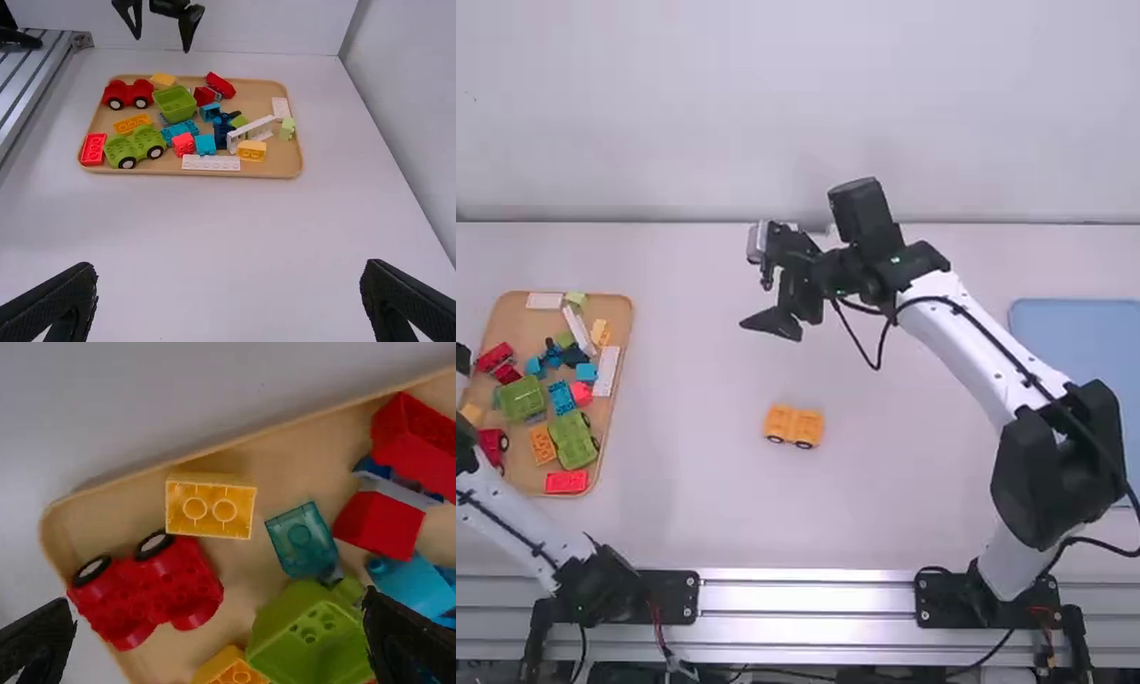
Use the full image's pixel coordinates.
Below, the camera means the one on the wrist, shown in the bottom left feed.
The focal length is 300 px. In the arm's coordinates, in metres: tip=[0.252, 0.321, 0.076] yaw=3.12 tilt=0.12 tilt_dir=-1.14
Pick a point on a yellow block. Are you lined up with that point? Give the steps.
Yellow block: pixel (210, 506)
Spot straight below the gripper: (225, 519)
Error right in the image ≈ -0.008 m
Error up in the image ≈ 0.007 m
Image right, in the arm's axes = (cos(yaw), sin(yaw)) = (cos(3.12), sin(3.12)) = (-1.000, 0.022)
Image up, in the arm's axes = (-sin(yaw), cos(yaw)) = (-0.022, -1.000)
Move = error right × image right + error up × image up = -0.008 × (-1.000, 0.022) + 0.007 × (-0.022, -1.000) = (0.008, -0.007) m
Target = tip + move = (0.252, 0.321) + (0.008, -0.007) = (0.260, 0.314) m
Length of the move = √(0.008² + (-0.007)²) = 0.011 m
Lined up (within 0.02 m)? 0.011 < 0.02, so yes
